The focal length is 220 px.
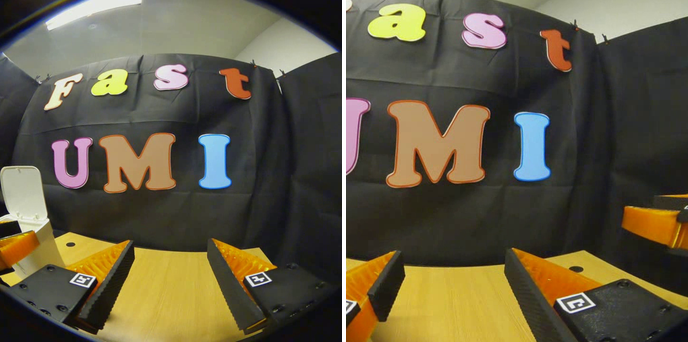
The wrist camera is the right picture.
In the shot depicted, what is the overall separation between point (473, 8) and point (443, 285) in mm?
1190

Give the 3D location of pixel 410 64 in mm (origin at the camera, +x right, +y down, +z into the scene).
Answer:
(-339, -411, 567)

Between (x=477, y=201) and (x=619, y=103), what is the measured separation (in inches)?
30.40

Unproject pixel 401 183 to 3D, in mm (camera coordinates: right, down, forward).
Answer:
(-360, 51, 597)

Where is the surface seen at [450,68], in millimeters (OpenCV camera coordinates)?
(-211, -405, 634)

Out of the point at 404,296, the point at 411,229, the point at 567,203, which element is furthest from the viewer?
the point at 567,203

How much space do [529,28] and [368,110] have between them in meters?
0.790

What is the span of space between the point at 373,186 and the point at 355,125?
0.230 m

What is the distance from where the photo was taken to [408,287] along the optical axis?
0.467 metres

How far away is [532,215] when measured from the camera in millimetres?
814

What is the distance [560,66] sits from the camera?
2.689 ft

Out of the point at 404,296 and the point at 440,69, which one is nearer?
the point at 404,296

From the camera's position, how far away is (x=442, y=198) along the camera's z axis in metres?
0.674

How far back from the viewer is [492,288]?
0.570m

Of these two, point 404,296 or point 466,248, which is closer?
point 404,296

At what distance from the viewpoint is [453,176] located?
2.221 ft

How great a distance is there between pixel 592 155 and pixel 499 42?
644 mm

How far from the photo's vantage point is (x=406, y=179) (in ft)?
1.981

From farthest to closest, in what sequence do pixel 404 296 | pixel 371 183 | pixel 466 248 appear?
pixel 466 248 → pixel 371 183 → pixel 404 296

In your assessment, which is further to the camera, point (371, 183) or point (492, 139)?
point (492, 139)

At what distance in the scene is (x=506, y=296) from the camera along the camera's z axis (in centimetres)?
53.7

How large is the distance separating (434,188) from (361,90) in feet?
1.468

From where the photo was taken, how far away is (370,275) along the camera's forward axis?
92 mm
